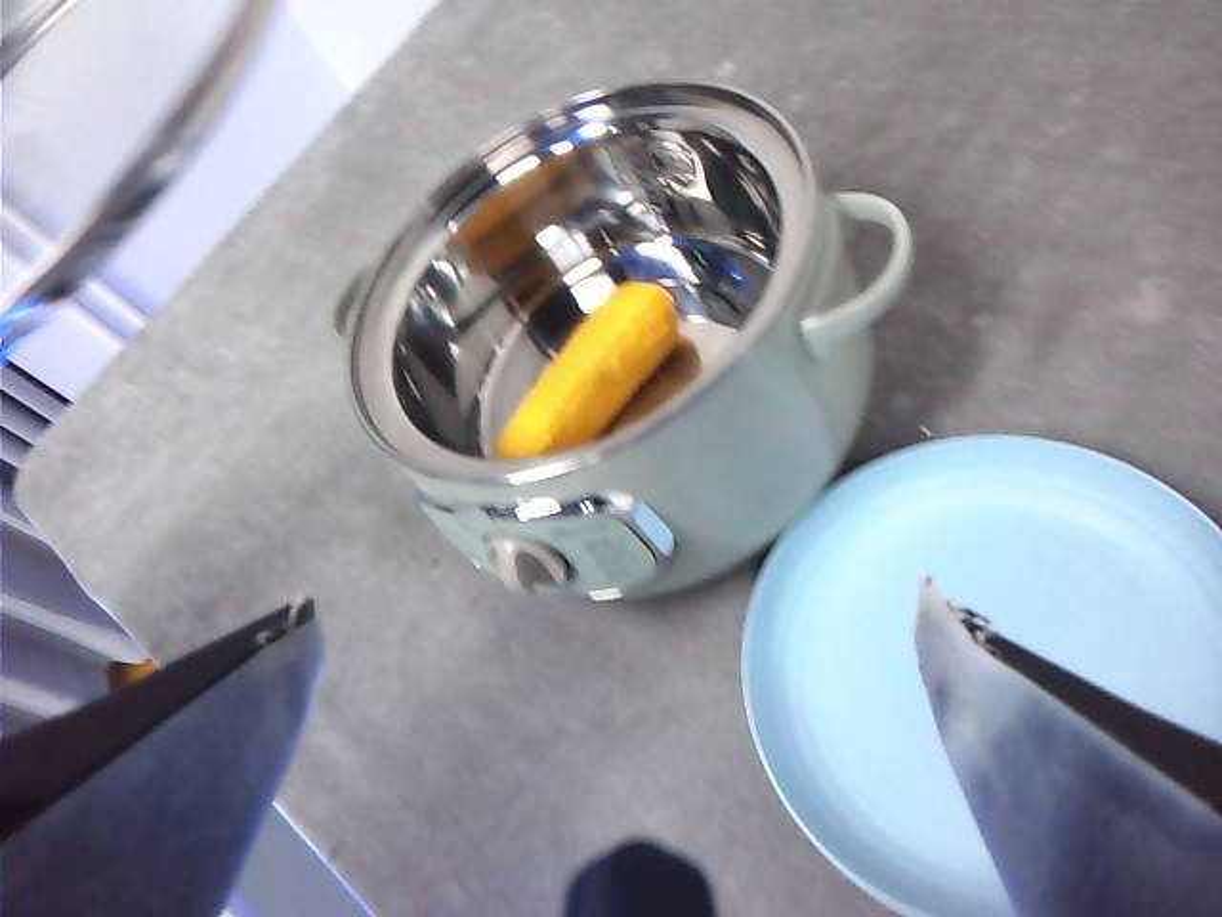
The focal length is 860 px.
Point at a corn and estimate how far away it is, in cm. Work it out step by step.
Location: (589, 369)
Opposite edges: (563, 346), (633, 396)
Size in pixels = sqrt((633 - 563)^2 + (396 - 346)^2) = 86 px
Physical size ≈ 4.4 cm
Distance = focal length * physical size / size in pixels = 860 * 4.4 / 86 = 44.0 cm
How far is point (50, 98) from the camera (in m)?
1.204
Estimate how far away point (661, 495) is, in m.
0.354
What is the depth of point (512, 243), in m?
0.480
